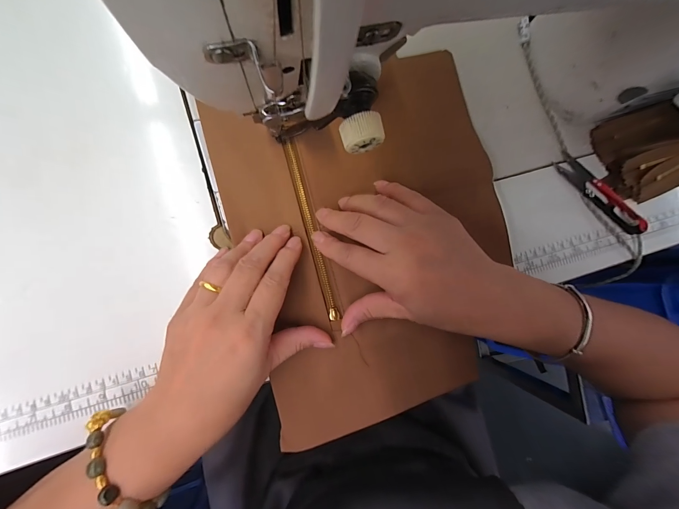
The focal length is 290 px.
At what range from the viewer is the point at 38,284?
380mm

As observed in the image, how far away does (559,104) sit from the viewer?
27.8cm

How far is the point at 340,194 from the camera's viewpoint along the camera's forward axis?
26.0 centimetres

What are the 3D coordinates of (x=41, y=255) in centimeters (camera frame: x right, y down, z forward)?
(-39.5, 0.2, 38.6)

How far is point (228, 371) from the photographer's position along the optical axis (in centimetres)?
19.1

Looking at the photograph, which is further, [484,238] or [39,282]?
[39,282]

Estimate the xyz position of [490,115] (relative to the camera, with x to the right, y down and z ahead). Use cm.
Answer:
(14.7, -13.5, 28.4)

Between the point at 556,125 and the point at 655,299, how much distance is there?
13.06 inches

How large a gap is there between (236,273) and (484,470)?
1.354 feet

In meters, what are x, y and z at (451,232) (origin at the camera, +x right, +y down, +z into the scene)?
(0.081, -0.016, 0.212)

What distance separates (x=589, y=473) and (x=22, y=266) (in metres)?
1.05

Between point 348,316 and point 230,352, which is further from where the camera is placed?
point 348,316

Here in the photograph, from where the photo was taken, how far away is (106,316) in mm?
451

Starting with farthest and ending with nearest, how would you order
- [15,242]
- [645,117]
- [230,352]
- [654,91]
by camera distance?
[15,242], [645,117], [654,91], [230,352]

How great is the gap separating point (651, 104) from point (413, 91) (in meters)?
0.22

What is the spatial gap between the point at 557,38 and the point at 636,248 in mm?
209

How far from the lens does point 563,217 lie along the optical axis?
0.932 feet

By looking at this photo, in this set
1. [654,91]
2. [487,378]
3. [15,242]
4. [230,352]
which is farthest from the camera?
[487,378]

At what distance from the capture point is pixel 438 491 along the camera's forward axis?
0.25 m

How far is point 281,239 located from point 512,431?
921 millimetres

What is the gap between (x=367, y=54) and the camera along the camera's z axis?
12.6cm

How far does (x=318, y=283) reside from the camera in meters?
0.25

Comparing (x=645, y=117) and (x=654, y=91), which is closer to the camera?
(x=654, y=91)
